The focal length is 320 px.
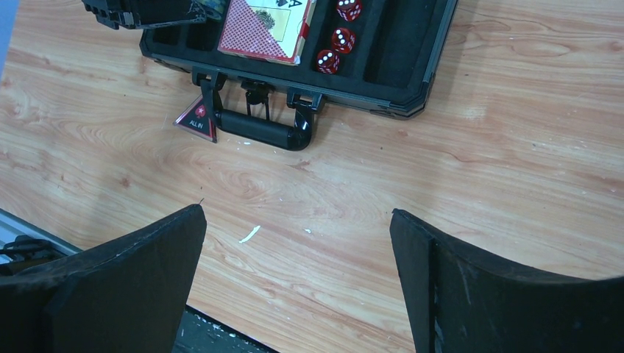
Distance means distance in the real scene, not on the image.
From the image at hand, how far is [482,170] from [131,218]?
429mm

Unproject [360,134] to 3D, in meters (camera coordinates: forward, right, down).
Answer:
(0.328, 0.054, -0.042)

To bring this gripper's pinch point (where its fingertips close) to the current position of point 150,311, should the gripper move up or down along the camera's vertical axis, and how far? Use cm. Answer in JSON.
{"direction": "down", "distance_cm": 2.6}

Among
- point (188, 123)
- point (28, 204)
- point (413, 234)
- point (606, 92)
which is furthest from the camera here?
point (28, 204)

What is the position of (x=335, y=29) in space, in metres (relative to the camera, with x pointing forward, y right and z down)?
(0.293, 0.025, -0.135)

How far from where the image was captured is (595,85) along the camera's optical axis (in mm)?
263

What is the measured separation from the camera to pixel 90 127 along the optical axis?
0.47 m

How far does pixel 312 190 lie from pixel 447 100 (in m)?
0.16

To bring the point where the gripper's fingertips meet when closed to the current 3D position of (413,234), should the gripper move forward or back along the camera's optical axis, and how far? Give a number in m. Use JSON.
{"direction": "back", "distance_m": 0.035}

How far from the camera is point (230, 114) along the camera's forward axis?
1.165ft

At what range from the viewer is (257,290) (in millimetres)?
356

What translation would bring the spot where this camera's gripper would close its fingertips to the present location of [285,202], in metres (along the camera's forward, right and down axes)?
(0.203, -0.020, 0.013)

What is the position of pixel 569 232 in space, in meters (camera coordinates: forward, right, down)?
(0.262, 0.220, 0.049)

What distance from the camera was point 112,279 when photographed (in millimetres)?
81

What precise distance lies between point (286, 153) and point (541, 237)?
9.99 inches

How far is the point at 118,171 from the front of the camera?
442 mm

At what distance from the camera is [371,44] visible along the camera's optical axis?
27.7cm

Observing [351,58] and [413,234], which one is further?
[351,58]

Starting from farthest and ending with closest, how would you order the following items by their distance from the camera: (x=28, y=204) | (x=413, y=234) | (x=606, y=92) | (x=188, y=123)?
(x=28, y=204) → (x=188, y=123) → (x=606, y=92) → (x=413, y=234)

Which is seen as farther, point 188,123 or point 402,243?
point 188,123

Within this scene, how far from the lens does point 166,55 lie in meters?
0.36

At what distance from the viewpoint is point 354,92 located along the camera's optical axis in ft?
0.92

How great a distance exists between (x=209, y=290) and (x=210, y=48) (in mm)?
287

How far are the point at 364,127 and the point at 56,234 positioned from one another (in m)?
0.49

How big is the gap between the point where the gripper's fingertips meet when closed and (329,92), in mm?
168

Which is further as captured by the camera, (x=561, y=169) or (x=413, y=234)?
(x=561, y=169)

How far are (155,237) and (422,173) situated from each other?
0.850 ft
